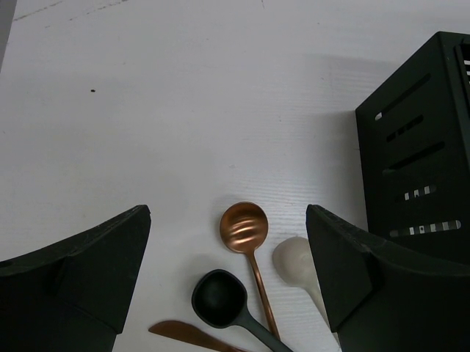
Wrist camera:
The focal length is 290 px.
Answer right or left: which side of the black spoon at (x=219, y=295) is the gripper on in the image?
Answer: right
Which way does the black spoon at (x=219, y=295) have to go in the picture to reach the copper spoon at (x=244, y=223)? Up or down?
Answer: up
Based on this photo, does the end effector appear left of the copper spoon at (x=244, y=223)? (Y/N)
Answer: Y
